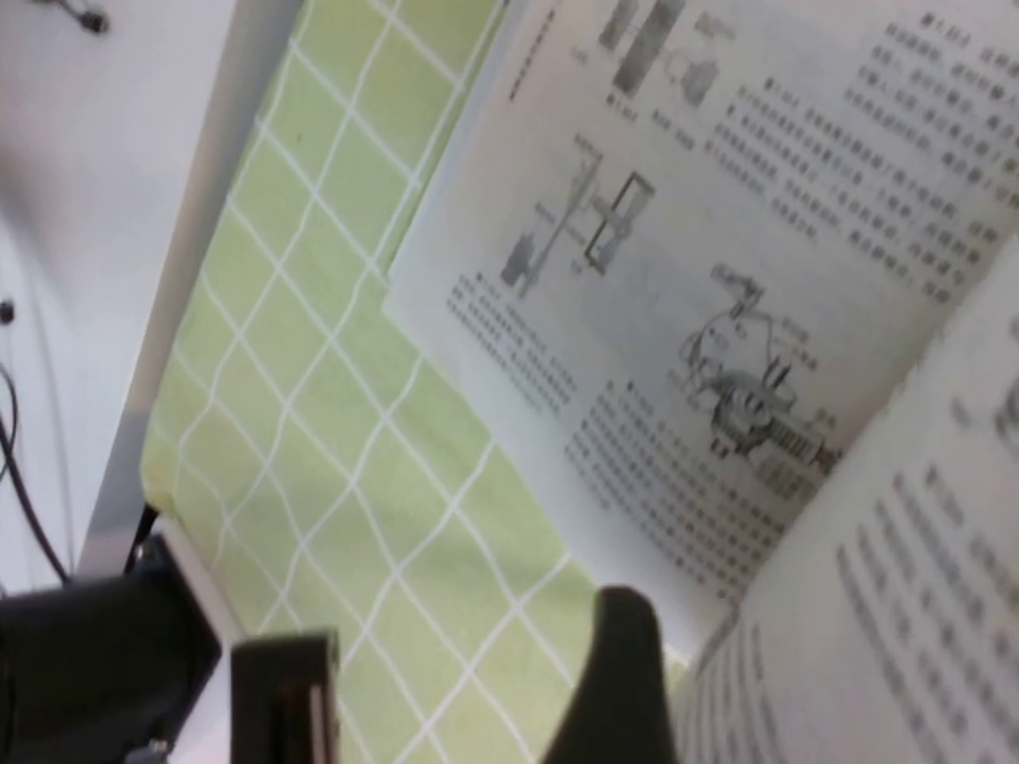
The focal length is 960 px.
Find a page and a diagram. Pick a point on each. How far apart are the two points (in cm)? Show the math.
Page: pixel (709, 218), depth ≈ 26.1 cm
Diagram: pixel (737, 381), depth ≈ 25.3 cm
Gap in the image plane ≈ 4.4 cm
Depth gap = 26.1 − 25.3 = 0.8 cm
Total distance = √(gap in the image plane² + depth gap²) = √(4.4² + 0.8²) = 4.5 cm
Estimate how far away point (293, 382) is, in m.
0.434
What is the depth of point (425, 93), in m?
0.374
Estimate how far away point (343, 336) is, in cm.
40.5
